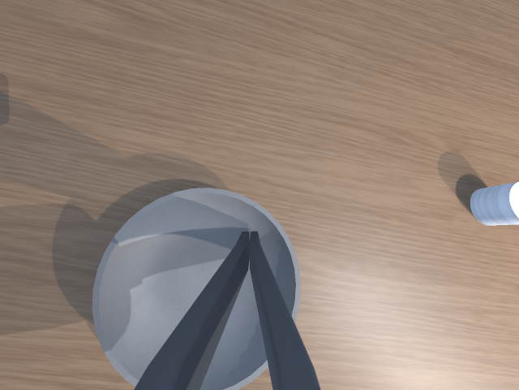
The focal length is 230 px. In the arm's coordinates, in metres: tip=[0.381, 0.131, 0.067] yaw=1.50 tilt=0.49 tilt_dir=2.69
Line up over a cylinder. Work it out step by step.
Cylinder: pixel (496, 205)
Going straight down, the gripper lands at: (249, 243)
Gap right in the picture ≈ 0.185 m
Gap up in the picture ≈ 0.025 m
Picture right, in the arm's axes = (cos(yaw), sin(yaw)) = (cos(1.50), sin(1.50)) = (0.071, 0.997)
Picture up, in the arm's axes = (-sin(yaw), cos(yaw)) = (-0.997, 0.071)
Move = gap right × picture right + gap up × picture up = 0.185 × (0.071, 0.997) + 0.025 × (-0.997, 0.071) = (-0.012, 0.186) m
New position = tip + move = (0.381, 0.131) + (-0.012, 0.186) = (0.369, 0.317) m
Length of the move = √((-0.012)² + 0.186²) = 0.186 m
Already lined up (within 0.02 m)? 0.186 ≥ 0.02, so no
